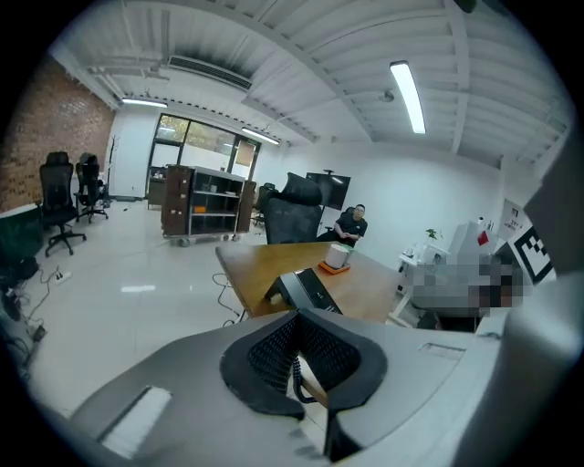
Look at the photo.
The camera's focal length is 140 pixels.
The camera depth at the phone at (306, 289) is 0.29 metres.
The vector from the phone at (306, 289) to the spot at (210, 275) has a length of 1.29 metres.
The additional distance from the camera to the spot at (278, 150), beyond the spot at (380, 243), is 1.89 metres.
Seen from the camera, the spot at (243, 232) lies at a depth of 2.14 metres.
The range from the camera to the spot at (361, 133) is 2.21 metres.
Between the spot at (210, 275) and the spot at (296, 117), the nearer to the camera turns out to be the spot at (210, 275).
The spot at (249, 149) is at a depth of 3.84 metres.
